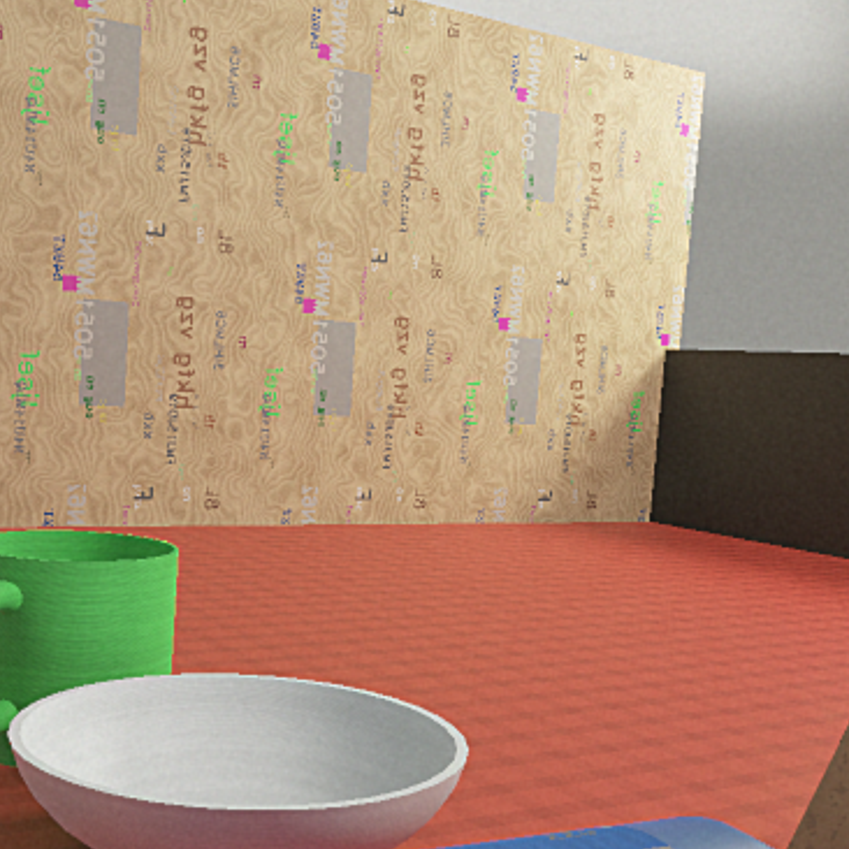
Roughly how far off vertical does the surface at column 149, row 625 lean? 1 degree.
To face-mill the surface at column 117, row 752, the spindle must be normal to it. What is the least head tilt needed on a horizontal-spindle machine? 43 degrees.
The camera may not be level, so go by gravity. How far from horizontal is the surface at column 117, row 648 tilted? 89 degrees.
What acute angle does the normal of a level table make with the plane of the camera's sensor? 2 degrees.
